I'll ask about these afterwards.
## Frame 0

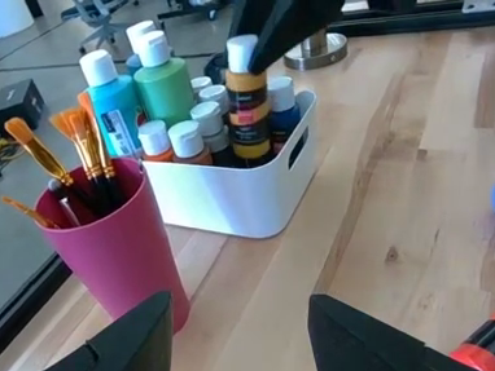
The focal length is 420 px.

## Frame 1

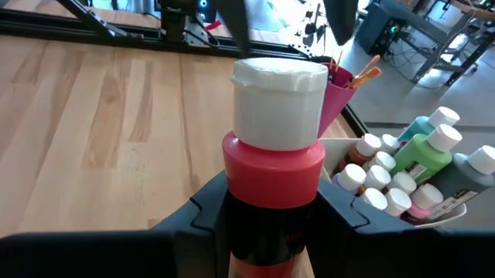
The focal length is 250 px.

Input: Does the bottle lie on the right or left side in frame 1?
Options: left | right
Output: right
